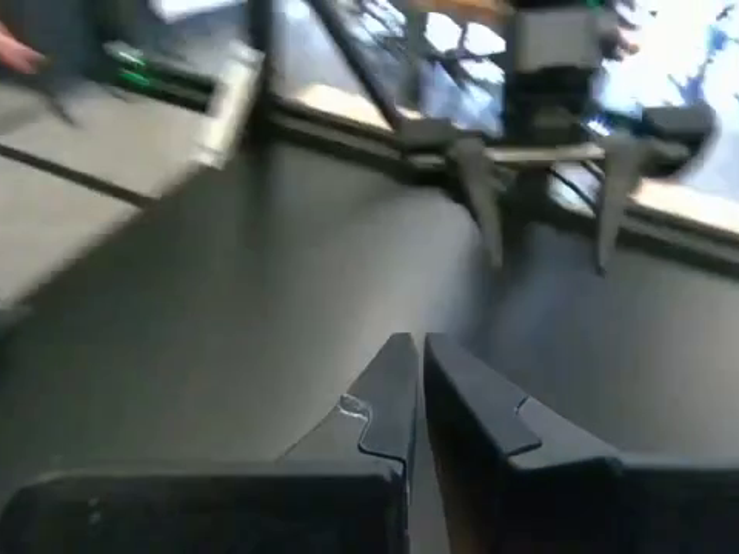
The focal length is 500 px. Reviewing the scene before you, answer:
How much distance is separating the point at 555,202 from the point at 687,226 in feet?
0.598

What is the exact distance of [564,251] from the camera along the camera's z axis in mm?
574

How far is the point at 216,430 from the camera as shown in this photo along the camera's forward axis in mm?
350

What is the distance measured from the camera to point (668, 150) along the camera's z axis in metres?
0.285

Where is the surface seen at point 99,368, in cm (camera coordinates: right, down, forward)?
(-20.2, 6.9, 37.7)

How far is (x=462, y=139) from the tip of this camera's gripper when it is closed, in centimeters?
22.9

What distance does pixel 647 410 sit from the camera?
40.9 centimetres

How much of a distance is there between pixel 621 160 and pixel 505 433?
268mm

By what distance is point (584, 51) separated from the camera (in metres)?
0.256

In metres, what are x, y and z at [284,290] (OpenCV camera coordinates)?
(-0.079, 0.012, 0.468)

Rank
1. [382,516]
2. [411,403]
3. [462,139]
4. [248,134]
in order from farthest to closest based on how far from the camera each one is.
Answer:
[248,134] > [462,139] > [411,403] > [382,516]

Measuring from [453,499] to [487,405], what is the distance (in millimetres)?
24

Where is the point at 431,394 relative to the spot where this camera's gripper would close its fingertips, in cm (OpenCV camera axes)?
(-0.2, 0.4, -1.3)

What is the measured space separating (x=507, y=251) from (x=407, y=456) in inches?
20.67

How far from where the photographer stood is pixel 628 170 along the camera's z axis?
0.281m

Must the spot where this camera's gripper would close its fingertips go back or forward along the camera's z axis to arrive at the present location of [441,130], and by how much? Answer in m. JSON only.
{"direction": "forward", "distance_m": 0.202}

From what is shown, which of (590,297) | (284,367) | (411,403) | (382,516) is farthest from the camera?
(590,297)

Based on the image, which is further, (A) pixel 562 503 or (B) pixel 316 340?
(B) pixel 316 340

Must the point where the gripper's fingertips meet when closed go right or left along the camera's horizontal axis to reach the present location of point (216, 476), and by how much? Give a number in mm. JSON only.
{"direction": "left", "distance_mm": 25}

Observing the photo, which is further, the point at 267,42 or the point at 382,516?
the point at 267,42

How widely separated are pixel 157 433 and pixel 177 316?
0.370 feet

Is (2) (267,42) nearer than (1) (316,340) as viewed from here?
No

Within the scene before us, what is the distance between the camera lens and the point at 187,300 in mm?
442

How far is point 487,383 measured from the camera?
0.079 m

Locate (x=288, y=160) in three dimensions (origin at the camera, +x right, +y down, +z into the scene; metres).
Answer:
(-0.105, -0.152, 0.654)

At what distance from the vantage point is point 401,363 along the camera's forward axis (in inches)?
3.44

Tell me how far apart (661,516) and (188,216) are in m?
0.552
